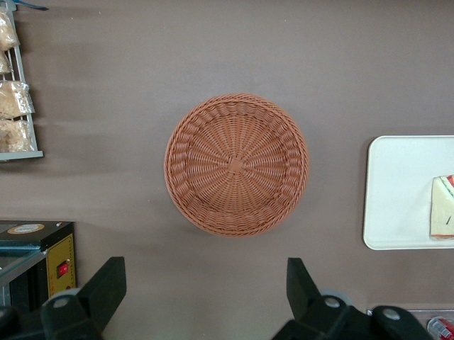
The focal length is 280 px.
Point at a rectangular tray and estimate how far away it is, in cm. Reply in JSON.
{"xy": [404, 163], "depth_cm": 62.0}
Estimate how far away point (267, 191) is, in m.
0.607
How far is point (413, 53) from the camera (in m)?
0.591
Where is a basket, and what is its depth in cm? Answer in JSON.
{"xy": [237, 161], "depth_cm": 59.6}
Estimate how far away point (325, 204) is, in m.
0.630
